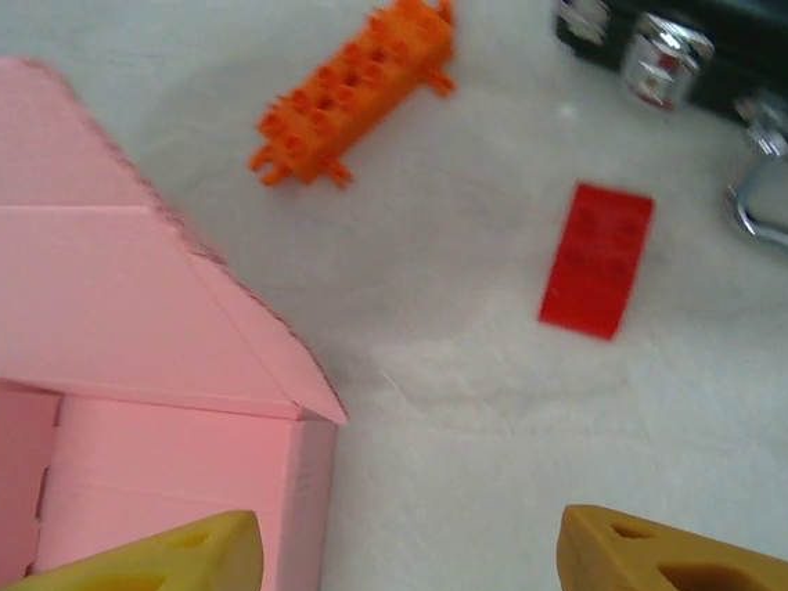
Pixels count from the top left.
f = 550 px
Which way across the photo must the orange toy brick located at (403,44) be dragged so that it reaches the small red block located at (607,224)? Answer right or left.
right
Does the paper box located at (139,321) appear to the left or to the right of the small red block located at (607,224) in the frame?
left
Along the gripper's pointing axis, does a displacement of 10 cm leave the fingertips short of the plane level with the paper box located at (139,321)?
nope
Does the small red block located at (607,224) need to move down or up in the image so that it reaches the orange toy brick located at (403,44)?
up
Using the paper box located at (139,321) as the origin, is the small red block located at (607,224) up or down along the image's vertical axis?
up
